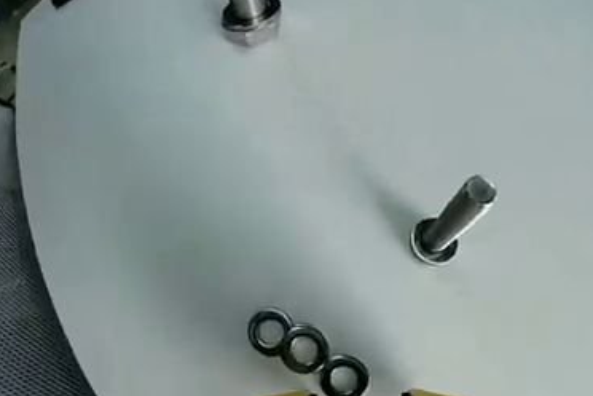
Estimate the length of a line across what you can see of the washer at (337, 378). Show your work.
Real size ≈ 1.9 cm
Edges: (321, 378), (369, 378)
Size in pixels = 369 - 321 = 48 px
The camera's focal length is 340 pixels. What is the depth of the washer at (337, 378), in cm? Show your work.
Distance from the camera = focal length · real size / size in pixels = 340 · 1.9 / 48 = 13.5 cm
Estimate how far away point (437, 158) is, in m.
0.150
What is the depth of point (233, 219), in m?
0.144
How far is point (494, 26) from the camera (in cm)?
17.4
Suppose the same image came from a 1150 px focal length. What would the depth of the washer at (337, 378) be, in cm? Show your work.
Distance from the camera = focal length · real size / size in pixels = 1150 · 1.9 / 48 = 45.5 cm
